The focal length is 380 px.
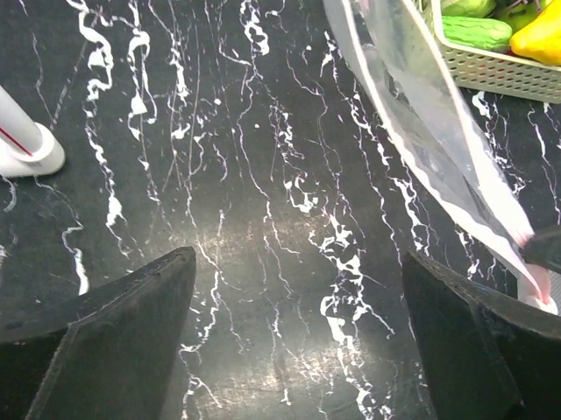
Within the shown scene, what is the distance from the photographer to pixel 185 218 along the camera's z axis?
1.245 feet

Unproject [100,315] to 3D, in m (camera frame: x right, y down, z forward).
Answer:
(-0.040, 0.023, 0.085)

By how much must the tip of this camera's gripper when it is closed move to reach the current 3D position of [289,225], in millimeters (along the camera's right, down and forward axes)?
(4, -3, 256)

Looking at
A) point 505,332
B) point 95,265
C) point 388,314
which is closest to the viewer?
point 505,332

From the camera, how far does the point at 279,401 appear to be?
36.5 cm

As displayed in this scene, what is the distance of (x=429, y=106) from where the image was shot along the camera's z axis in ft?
0.594

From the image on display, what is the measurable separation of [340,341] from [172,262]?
30.5cm

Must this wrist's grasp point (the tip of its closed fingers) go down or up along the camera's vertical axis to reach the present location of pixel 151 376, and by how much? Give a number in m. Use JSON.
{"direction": "down", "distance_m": 0.029}

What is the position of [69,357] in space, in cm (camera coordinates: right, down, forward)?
(-4.0, 2.8, 7.3)

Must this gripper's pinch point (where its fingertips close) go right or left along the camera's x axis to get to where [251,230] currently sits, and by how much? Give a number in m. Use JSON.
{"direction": "left", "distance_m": 0.036}

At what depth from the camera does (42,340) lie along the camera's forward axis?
0.066 meters

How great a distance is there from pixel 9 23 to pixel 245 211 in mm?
289

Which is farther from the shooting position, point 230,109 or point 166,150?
point 230,109

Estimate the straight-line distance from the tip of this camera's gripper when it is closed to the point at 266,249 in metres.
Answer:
0.246

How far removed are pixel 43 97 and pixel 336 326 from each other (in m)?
0.365

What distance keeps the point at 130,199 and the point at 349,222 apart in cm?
22.8

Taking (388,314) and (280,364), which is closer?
(280,364)

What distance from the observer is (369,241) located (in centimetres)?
42.4

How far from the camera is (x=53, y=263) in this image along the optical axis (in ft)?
1.124

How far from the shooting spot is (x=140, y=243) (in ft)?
1.195

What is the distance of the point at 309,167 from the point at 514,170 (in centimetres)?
30.2

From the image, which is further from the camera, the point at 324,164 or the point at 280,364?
the point at 324,164

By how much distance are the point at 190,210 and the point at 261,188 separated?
0.251 ft

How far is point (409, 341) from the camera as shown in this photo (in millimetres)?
412

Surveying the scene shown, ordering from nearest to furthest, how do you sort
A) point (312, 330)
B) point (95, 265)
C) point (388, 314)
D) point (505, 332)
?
point (505, 332) → point (95, 265) → point (312, 330) → point (388, 314)

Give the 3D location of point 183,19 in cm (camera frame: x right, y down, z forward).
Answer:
(-10.6, -21.0, 42.4)

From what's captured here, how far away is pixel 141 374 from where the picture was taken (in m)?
0.105
